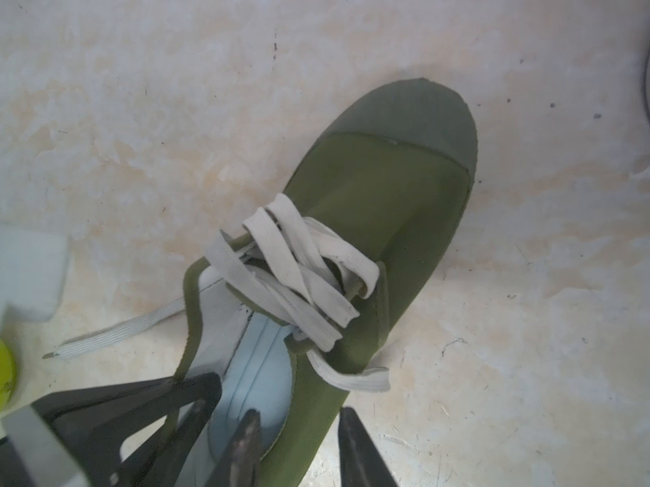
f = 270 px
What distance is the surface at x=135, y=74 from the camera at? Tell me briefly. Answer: The camera sees the surface at x=135, y=74 at a depth of 251 mm.
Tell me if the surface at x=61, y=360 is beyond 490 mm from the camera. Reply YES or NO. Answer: NO
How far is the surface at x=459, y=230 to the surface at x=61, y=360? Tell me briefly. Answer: Measured in 3D, the distance from the surface at x=459, y=230 to the surface at x=61, y=360 is 363 mm.
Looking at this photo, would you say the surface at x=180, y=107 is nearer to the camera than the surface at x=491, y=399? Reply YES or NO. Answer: NO
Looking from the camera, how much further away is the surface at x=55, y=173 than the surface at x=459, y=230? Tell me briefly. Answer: The difference in camera distance, the surface at x=55, y=173 minus the surface at x=459, y=230, is 75 mm.
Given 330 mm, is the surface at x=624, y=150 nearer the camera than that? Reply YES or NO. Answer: YES
